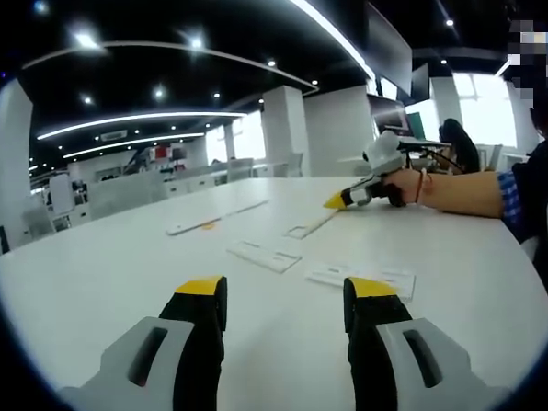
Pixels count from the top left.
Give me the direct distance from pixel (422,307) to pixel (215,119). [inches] about 254.5 inches
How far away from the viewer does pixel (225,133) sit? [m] about 5.841 metres
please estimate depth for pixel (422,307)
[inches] about 4.7 inches
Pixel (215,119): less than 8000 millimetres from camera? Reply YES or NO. YES
